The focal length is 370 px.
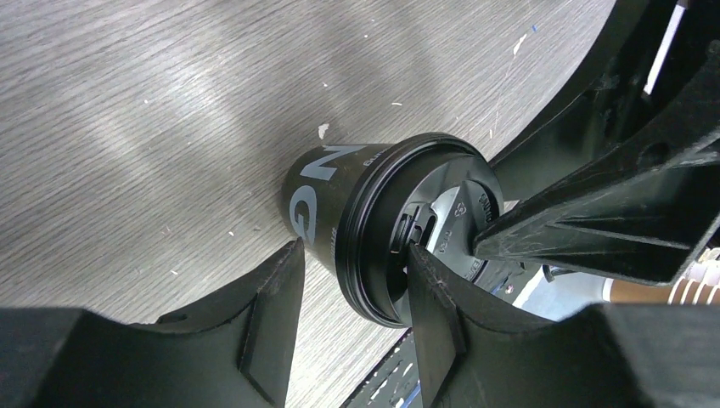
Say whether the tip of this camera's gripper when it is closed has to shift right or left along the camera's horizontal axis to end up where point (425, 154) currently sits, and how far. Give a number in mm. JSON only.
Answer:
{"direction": "right", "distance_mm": 29}

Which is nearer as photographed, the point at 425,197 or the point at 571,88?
the point at 425,197

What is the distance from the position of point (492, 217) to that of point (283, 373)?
0.383 ft

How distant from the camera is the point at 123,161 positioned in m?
0.167

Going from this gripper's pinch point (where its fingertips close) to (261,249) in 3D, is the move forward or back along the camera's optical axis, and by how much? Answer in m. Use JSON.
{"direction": "forward", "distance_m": 0.070}

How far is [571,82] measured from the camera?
0.546ft

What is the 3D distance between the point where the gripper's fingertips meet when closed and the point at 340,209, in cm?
1.8

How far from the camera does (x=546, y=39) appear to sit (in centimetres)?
37.4

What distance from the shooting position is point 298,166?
0.207 meters

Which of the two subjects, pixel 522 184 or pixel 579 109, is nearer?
pixel 579 109

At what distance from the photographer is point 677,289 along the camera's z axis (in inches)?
22.10

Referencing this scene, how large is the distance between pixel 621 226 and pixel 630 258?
22 mm

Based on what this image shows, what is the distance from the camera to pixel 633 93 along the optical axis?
0.156m

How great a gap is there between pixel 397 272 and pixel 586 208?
80 mm

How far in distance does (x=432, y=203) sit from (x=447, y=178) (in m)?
0.012

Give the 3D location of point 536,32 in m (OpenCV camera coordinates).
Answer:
(0.174, -0.171, 0.359)

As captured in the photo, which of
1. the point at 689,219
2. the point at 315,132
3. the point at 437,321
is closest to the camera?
the point at 437,321

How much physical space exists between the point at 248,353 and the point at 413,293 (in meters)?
0.065

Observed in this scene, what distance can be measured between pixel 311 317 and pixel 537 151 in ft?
0.572

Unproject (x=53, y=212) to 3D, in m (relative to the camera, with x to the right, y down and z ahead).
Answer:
(-0.130, 0.003, 0.154)

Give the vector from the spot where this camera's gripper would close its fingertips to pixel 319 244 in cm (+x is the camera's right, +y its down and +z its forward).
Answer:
(-1.6, -0.1, 1.6)

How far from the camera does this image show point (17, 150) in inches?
5.66

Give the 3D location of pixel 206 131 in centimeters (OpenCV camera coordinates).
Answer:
(-7.8, -3.8, 18.7)

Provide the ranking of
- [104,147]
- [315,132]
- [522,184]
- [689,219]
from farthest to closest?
[315,132]
[522,184]
[104,147]
[689,219]

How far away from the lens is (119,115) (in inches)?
6.38

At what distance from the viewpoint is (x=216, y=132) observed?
18.9 cm

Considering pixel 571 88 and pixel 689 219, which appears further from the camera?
pixel 571 88
